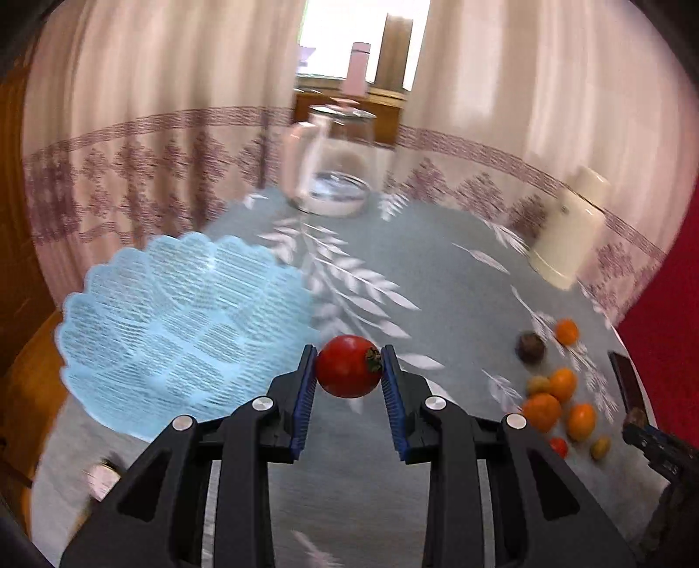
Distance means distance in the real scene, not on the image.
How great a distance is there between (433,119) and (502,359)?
52.5cm

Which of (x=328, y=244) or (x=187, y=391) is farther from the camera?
(x=328, y=244)

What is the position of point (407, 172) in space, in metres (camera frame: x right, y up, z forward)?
(0.140, 0.265, 0.573)

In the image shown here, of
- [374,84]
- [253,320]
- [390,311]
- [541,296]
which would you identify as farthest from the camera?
[374,84]

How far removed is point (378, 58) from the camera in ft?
1.843

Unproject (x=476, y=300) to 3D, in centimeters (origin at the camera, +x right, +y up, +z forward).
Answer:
(17.4, -1.8, 33.2)

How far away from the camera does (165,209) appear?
66.0 cm

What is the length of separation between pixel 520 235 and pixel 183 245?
69.1 cm

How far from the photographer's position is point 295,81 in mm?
504

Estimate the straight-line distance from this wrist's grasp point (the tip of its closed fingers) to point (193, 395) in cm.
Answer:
13.3

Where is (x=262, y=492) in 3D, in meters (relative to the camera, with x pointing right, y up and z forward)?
(-0.019, -0.047, 0.046)

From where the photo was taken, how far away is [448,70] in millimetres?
427

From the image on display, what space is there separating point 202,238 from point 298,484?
241 mm

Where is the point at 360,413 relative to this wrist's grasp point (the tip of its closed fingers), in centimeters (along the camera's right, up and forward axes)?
(1.1, -6.4, 6.4)

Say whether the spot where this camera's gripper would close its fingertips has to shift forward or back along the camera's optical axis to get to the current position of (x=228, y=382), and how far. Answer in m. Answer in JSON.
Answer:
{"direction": "forward", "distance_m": 0.060}

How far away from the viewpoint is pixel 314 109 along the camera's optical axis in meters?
0.379

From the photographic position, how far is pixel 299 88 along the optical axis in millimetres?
602

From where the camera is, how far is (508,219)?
0.599m

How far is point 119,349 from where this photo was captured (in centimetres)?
16.4

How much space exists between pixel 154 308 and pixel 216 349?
83 mm

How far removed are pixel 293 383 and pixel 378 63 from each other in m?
0.838

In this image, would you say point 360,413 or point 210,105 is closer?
point 360,413

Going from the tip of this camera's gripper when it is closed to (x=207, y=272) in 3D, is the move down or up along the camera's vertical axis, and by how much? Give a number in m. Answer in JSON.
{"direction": "up", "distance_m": 0.049}

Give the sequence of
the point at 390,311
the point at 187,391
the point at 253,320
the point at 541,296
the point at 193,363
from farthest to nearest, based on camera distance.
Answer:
the point at 541,296
the point at 390,311
the point at 253,320
the point at 193,363
the point at 187,391

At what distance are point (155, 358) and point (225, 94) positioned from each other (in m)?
0.621

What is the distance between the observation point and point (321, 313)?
27.6cm

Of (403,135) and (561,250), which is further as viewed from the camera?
(403,135)
